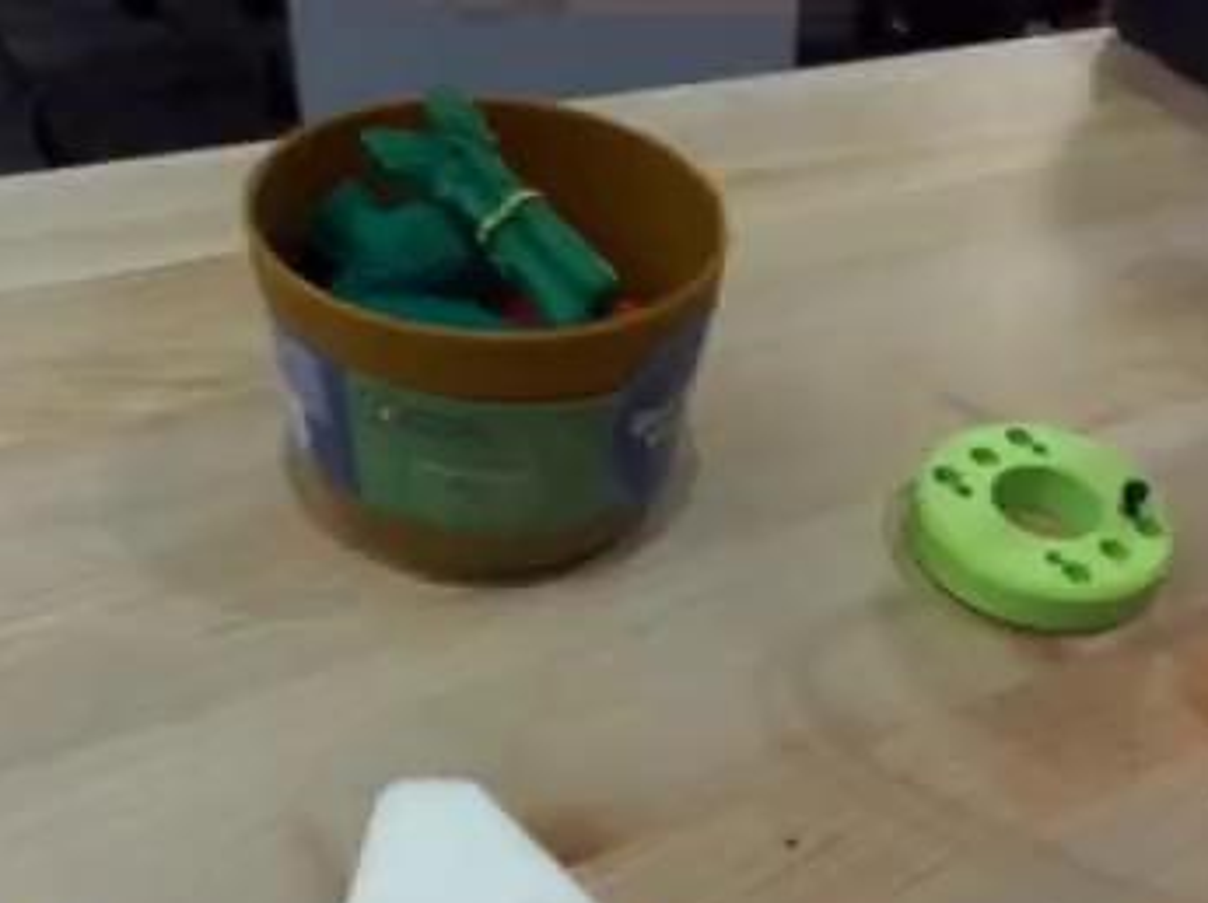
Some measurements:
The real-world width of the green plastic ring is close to 3 inches.
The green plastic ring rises 1 inch from the tabletop.
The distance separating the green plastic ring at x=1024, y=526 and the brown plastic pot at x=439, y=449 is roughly 8 inches.
